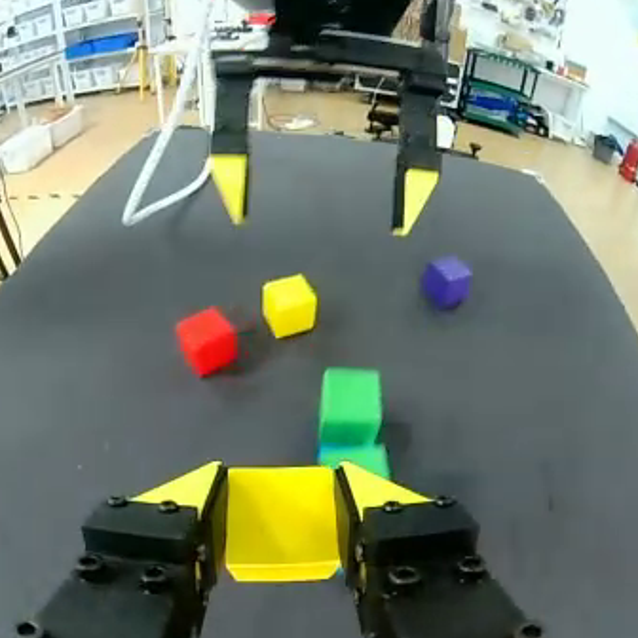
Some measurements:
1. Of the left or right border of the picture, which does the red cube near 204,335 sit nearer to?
Left
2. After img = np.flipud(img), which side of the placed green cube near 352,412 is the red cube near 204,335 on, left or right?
Left
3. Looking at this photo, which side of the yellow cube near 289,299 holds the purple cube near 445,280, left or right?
Right
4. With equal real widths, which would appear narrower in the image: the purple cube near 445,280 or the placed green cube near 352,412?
The purple cube
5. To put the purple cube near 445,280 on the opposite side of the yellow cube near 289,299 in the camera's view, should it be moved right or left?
Left
